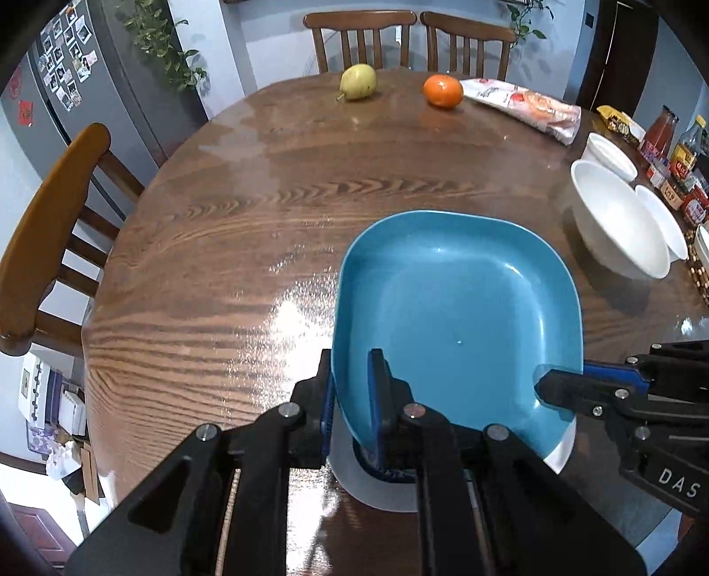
<question>Can you tell me whether the blue plate @ (457, 310) or the pear @ (358, 82) is closer to the camera?</question>
<answer>The blue plate.</answer>
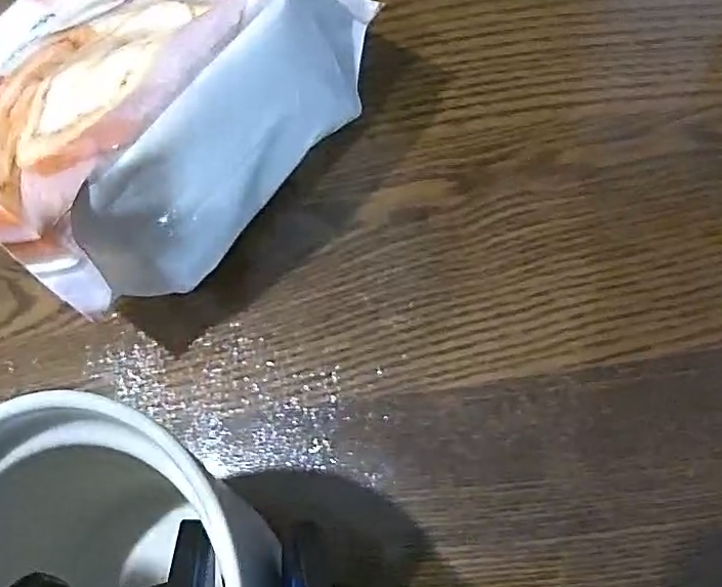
<question>Can you tell me whether pixel (278, 578) or the white bowl @ (47, 495) is closer to the camera?</question>
<answer>Pixel (278, 578).</answer>
